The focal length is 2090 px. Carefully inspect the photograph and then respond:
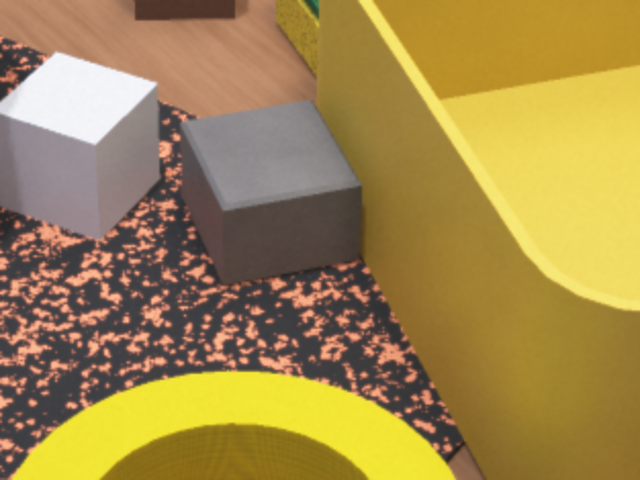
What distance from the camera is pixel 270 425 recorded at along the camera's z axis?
1.753 feet

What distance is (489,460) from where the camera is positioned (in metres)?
0.55

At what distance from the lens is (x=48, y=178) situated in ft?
2.06

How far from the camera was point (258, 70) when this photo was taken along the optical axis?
71.1cm

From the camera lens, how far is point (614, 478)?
0.52 m
